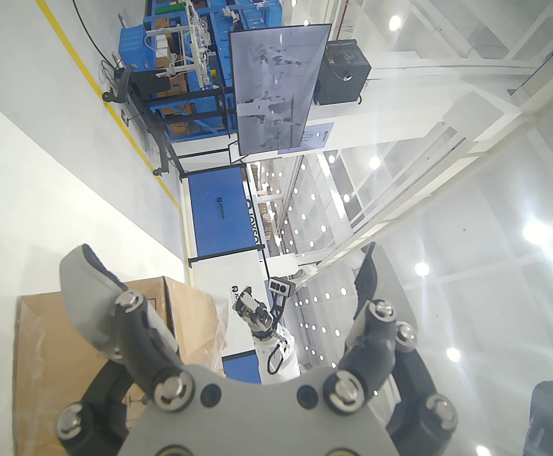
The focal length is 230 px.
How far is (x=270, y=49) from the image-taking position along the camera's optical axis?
179.6 cm

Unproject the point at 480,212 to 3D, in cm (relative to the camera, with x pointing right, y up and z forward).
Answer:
(352.1, 27.6, 396.0)

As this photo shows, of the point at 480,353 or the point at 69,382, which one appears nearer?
the point at 69,382

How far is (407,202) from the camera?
14.853ft

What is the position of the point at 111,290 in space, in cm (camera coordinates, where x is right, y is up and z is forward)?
(-5.9, -2.2, 7.5)

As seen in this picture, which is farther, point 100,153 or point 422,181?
point 422,181

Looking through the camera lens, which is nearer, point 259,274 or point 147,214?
point 147,214

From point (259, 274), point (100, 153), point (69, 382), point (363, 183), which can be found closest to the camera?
point (69, 382)

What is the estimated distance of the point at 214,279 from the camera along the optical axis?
311.5 cm

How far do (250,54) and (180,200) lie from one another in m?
2.22

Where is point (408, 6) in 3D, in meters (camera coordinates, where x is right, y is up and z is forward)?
(2.161, 3.617, 3.613)

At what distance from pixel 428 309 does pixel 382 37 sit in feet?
16.80

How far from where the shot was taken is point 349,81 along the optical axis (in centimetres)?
299.2

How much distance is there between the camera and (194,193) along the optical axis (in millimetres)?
3536

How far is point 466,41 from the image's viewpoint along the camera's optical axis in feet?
11.34

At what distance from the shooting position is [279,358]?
1.793 feet

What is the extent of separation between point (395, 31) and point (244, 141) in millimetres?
3571

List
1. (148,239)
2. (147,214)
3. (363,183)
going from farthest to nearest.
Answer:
(363,183)
(147,214)
(148,239)

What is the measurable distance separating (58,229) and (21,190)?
6.8 centimetres

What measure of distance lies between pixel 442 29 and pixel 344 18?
65.92 inches

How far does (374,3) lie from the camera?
398.7 cm

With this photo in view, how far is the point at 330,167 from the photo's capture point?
583.3cm

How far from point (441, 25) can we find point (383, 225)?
364.6cm
